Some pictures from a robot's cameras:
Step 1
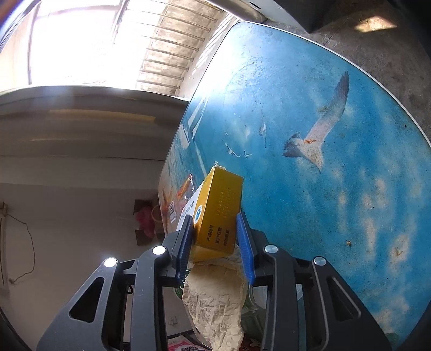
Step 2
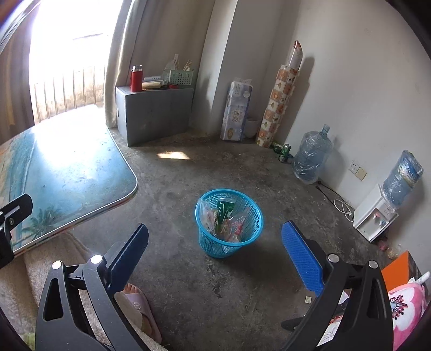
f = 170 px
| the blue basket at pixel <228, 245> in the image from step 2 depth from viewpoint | 48.3 centimeters |
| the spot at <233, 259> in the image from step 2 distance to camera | 64.9 centimeters |
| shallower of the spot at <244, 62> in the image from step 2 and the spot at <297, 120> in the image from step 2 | the spot at <244, 62> in the image from step 2 |
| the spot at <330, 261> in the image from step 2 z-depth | 6.1 centimeters |
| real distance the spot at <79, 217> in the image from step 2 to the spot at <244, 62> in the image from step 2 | 146.8 centimeters |
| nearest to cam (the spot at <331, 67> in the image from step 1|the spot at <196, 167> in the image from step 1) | the spot at <331, 67> in the image from step 1 |
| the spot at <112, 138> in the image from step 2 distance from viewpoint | 34.5 centimeters |
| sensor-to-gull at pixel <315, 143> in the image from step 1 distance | 12.2 centimeters |
